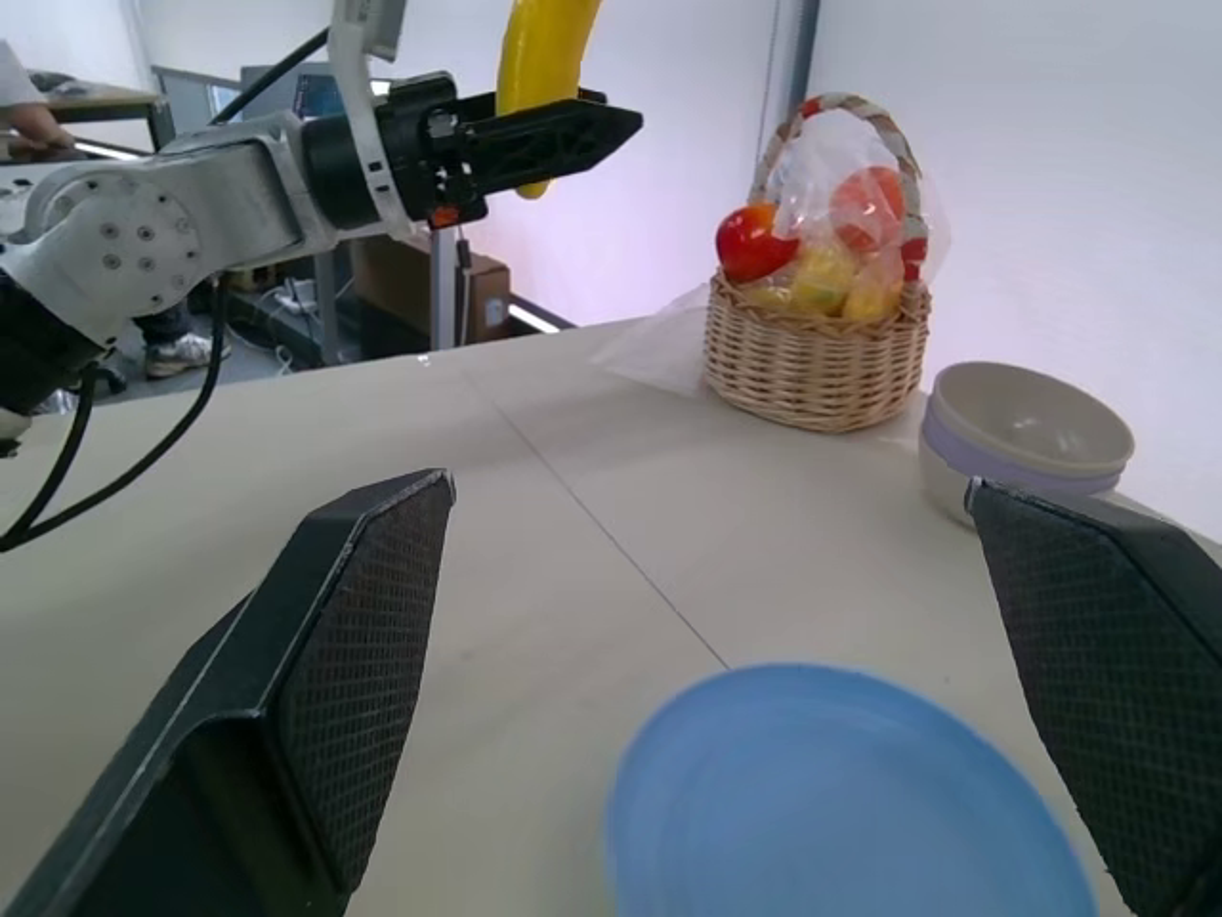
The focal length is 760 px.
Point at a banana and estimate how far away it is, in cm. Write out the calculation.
Pixel: (548, 29)
Edge pixels: (502, 45), (580, 65)
Size in the image = √((580 − 502)² + (65 − 45)²) = 81 px
Real size ≈ 3.5 cm
Depth = focal length × real size ÷ size in the image = 760 × 3.5 ÷ 81 = 32.8 cm
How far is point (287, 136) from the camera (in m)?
0.319
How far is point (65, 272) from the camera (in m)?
0.279
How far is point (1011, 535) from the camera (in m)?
0.093
